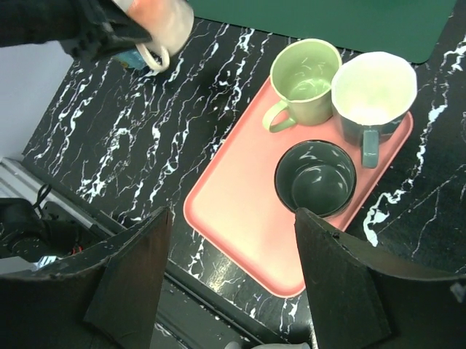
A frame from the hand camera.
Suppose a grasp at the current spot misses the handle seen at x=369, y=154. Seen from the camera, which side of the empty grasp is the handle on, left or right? Right.
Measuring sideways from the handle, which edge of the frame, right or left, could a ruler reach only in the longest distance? Left.
